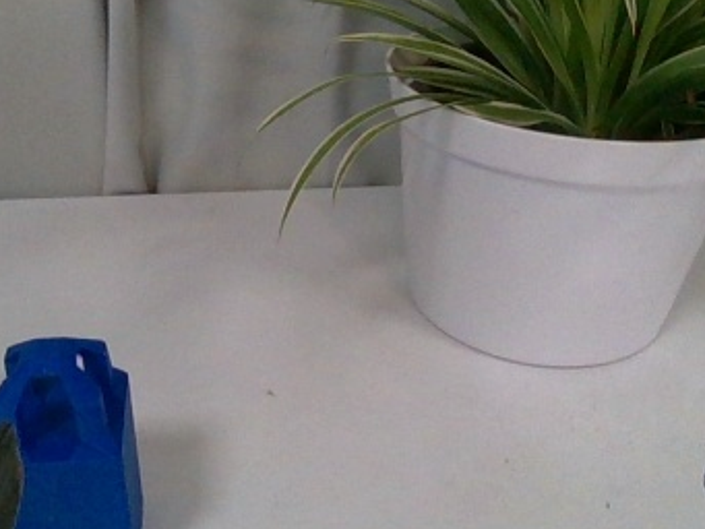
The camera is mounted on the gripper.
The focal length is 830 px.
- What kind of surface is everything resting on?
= It's a flat white surface with a few small specks on it.
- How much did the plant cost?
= I can't tell from the photo.
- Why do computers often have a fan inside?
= A fan moves air through the computer to keep its parts from overheating.
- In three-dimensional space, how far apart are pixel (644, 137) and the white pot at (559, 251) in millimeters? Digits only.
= 73
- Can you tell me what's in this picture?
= A leafy green plant with pale-edged leaves sits in a white pot on a white surface, with a blue object at the lower left and pale fabric behind.
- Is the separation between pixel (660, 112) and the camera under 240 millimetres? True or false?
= false
